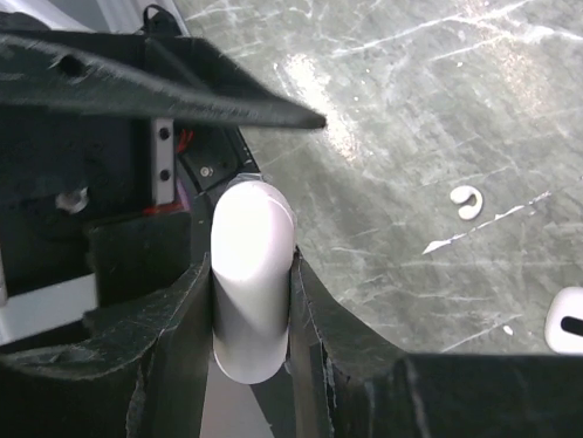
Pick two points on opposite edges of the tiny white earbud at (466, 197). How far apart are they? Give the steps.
Actual size ~ 2.7 cm
Edge pixels: (460, 186), (476, 215)
Size in the image = sqrt((476 - 460)**2 + (215 - 186)**2) = 33 px
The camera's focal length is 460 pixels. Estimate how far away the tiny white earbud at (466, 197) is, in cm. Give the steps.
Depth = focal length * actual size / size in the image = 460 * 2.7 / 33 = 37.6 cm
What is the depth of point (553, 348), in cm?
34.2
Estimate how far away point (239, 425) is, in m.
0.49
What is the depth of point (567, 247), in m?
0.35
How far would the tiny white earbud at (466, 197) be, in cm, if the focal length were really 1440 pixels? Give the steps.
Depth = focal length * actual size / size in the image = 1440 * 2.7 / 33 = 117.8 cm
